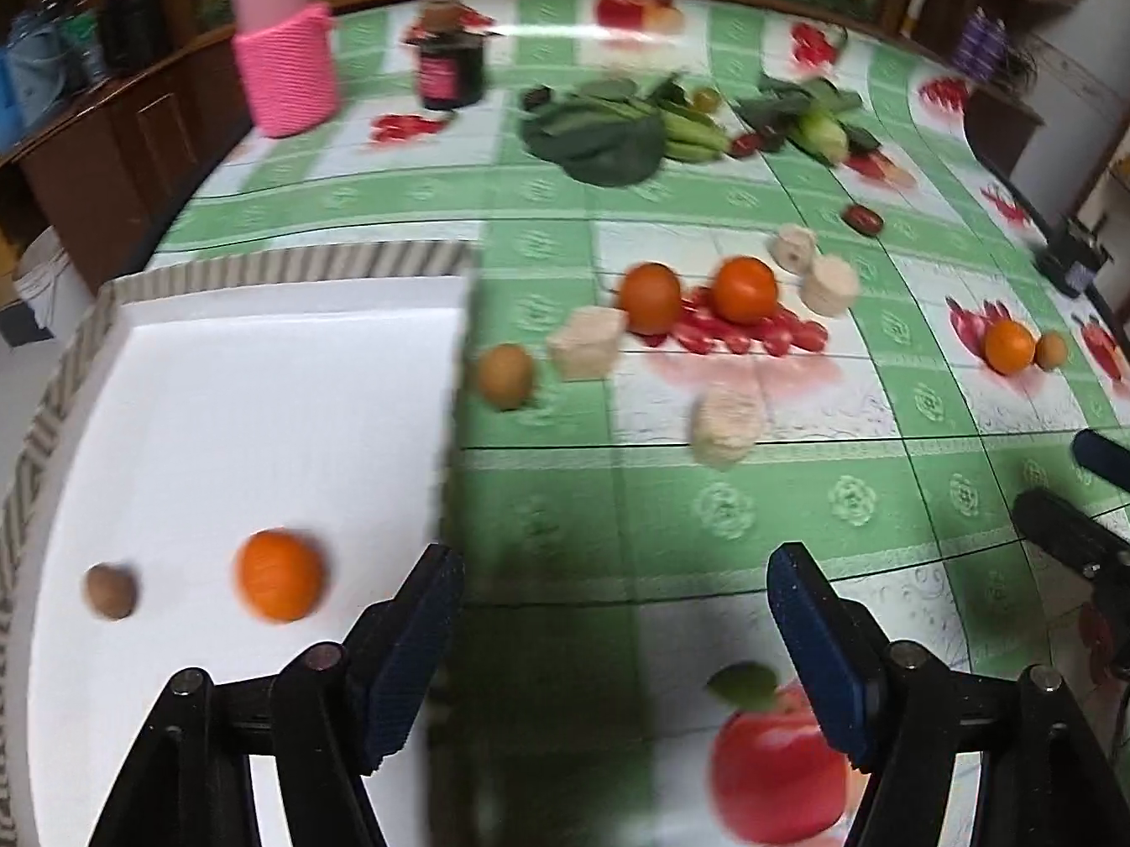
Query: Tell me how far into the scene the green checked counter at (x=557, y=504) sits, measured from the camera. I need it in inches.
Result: Approximately 7.1 in.
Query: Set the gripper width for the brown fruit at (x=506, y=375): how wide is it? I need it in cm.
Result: Approximately 2.3 cm.
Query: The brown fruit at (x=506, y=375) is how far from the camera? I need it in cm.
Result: Approximately 18.6 cm.
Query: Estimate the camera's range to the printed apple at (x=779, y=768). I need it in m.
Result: Approximately 0.134 m.
